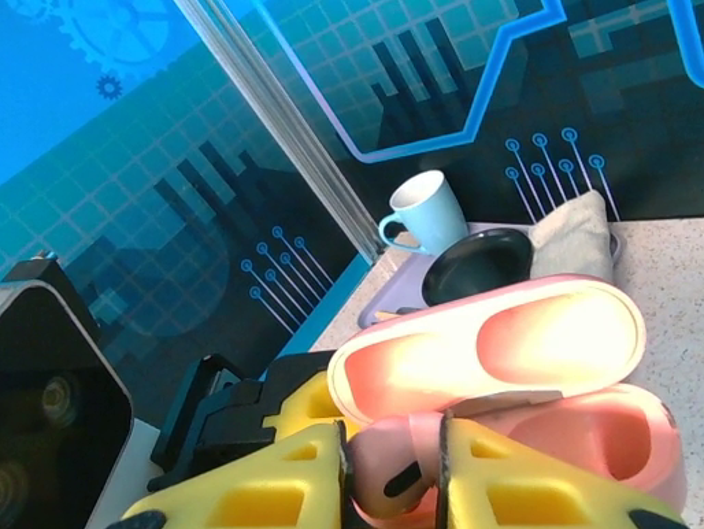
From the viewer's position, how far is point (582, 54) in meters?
0.503

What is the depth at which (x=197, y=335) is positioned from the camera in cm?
76.3

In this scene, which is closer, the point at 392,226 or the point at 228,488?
the point at 228,488

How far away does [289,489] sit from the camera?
7.1 cm

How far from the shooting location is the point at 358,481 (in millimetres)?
82

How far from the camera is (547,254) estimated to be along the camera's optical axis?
0.603m

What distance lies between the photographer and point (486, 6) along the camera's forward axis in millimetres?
528

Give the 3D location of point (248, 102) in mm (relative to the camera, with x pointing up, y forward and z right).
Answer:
(243, 807, -154)

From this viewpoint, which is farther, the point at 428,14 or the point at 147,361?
the point at 147,361

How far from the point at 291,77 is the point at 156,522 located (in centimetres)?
78.2

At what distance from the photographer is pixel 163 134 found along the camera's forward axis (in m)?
0.732

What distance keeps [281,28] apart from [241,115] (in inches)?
5.68

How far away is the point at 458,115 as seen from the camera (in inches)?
25.63

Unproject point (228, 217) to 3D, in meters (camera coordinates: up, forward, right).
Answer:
(0.069, 0.791, -0.179)

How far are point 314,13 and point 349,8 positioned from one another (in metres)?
0.059

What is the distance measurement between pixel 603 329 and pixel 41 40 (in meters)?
0.738

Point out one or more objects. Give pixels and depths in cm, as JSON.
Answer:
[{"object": "pink earbud", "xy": [386, 483], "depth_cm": 8.2}, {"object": "pink case", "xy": [589, 441], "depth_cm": 9.6}]

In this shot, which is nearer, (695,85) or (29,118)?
(695,85)
